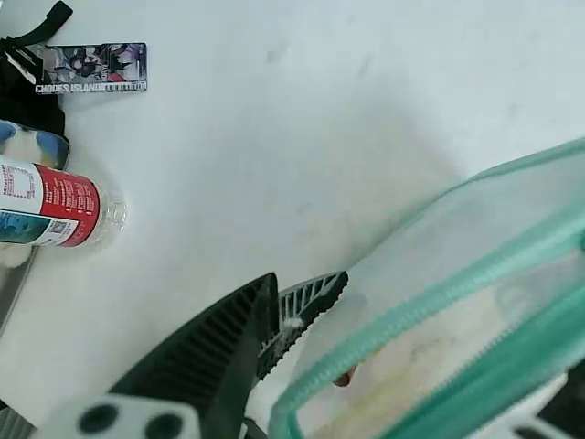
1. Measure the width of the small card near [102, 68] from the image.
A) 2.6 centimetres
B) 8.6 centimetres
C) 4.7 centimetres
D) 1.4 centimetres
C) 4.7 centimetres
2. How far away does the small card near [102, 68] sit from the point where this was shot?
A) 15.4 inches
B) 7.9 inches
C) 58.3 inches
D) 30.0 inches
A) 15.4 inches
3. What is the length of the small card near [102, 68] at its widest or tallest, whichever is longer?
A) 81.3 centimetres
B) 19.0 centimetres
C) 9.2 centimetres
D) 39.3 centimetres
C) 9.2 centimetres
